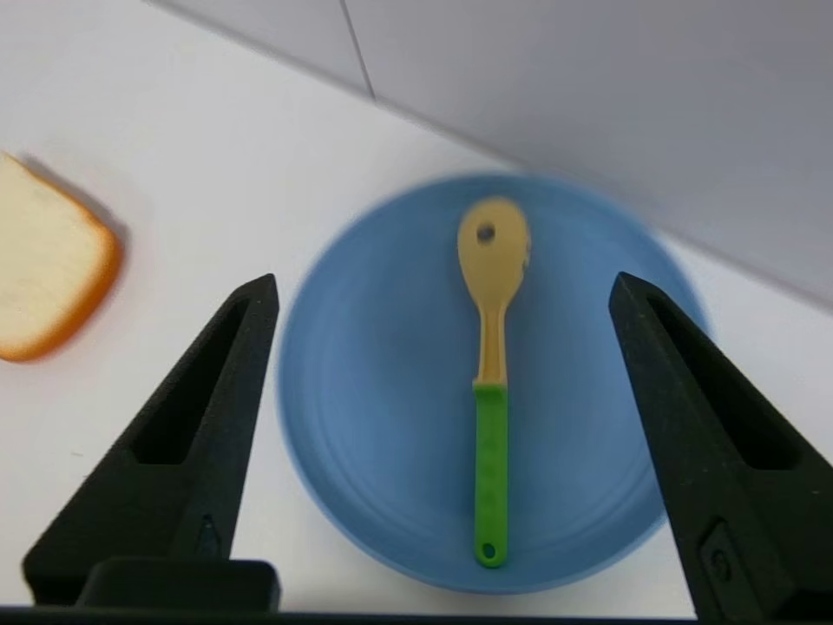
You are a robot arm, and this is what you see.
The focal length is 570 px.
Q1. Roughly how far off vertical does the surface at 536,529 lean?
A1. ~87°

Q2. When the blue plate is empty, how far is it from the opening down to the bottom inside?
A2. ~0.016 m

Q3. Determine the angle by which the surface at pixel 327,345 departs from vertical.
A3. ~70°

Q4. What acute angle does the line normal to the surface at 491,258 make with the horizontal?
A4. ~82°

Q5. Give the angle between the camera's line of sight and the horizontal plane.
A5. ~66°

